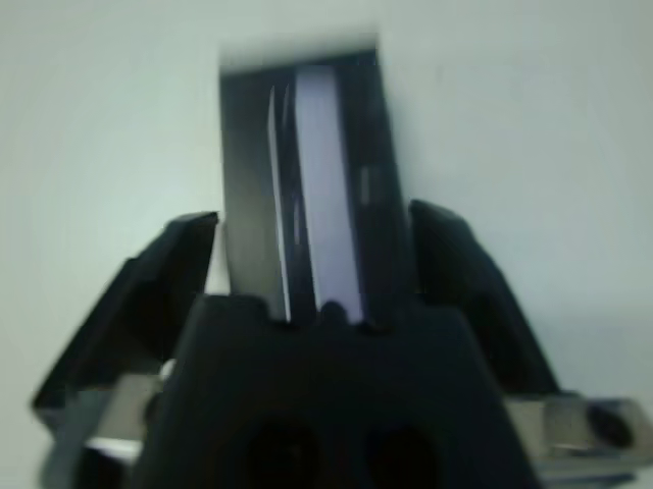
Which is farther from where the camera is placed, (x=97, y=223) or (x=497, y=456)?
(x=97, y=223)

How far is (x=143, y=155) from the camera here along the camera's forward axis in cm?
13.9

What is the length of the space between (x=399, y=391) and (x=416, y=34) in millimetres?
148

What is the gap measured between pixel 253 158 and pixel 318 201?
0.03 m

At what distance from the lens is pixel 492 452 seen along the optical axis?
0.136 feet

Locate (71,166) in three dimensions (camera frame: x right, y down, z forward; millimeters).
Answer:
(-115, -38, 144)

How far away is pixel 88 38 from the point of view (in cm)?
15.4

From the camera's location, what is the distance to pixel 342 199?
99 millimetres

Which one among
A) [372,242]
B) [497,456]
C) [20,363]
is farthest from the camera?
[20,363]

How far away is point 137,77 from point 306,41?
0.276ft

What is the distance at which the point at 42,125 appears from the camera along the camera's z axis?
15.0 centimetres

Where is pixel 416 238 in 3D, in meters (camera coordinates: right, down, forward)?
(0.037, -0.003, 0.107)

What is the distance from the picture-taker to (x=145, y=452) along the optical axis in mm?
41

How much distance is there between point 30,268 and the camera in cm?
13.8

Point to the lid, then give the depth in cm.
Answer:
(327,183), 10.1 cm

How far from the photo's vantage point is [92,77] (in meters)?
0.15

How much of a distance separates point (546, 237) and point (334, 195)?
85 mm

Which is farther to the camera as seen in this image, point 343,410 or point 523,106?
point 523,106
